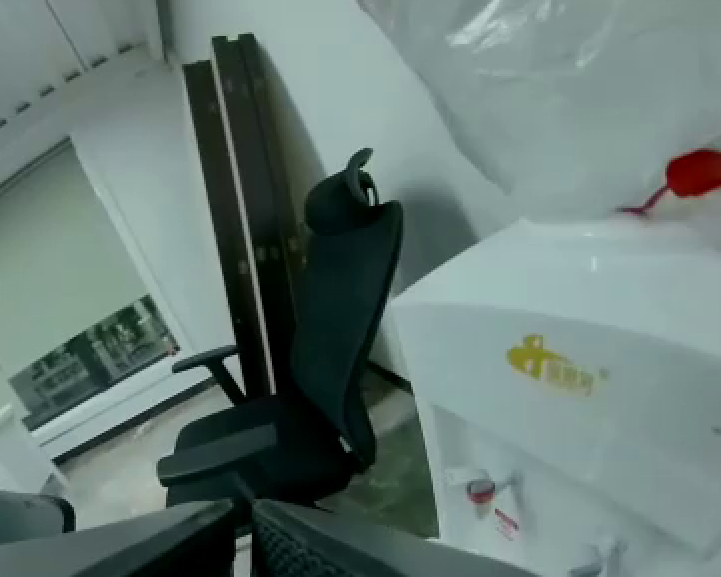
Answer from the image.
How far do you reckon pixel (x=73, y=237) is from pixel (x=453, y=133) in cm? 258
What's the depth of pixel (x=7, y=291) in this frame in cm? 139
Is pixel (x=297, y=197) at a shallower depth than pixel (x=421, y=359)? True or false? false
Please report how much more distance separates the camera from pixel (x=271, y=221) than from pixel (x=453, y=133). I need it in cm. 41
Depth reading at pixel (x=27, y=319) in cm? 149
